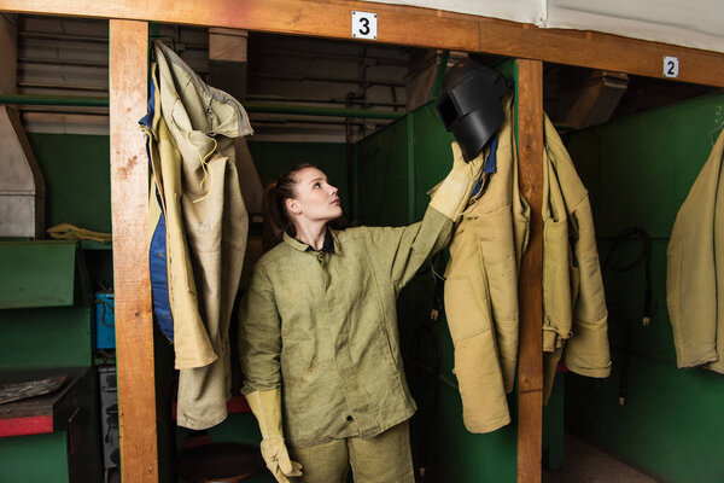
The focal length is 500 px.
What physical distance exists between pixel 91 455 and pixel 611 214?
3608 mm

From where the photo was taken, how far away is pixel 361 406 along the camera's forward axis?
1.87 metres

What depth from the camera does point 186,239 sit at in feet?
5.02

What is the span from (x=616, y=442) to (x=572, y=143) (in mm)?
2209

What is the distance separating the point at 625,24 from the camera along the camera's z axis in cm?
204

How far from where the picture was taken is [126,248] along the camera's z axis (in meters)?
1.59

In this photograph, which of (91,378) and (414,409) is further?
(91,378)

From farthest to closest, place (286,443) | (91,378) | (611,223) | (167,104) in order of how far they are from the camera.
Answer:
1. (611,223)
2. (91,378)
3. (286,443)
4. (167,104)

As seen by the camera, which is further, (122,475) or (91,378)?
(91,378)

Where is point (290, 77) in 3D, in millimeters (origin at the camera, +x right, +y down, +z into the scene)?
(-584, -1330, 4047)

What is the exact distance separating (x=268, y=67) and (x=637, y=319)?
3297 millimetres

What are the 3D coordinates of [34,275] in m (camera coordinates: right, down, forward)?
(-1.74, 0.18, 2.64)

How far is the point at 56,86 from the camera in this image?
3.60 m

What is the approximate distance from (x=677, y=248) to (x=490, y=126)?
148cm

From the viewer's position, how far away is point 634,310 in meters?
3.31

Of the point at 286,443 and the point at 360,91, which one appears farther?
the point at 360,91

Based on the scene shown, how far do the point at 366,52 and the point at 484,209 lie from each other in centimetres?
280

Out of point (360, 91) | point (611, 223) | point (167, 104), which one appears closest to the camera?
point (167, 104)

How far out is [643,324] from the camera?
10.2ft

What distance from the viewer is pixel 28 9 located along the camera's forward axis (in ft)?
4.90

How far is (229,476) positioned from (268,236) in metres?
1.05

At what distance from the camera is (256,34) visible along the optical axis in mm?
3801

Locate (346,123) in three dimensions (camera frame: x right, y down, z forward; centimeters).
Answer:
(-12, -97, 409)
